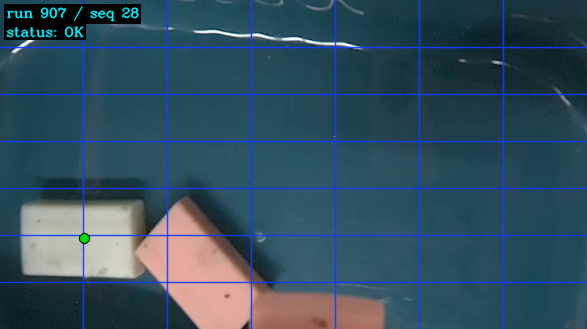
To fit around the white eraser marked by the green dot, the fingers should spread 2.6 centimetres.
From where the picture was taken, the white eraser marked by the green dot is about 17.7 centimetres away.
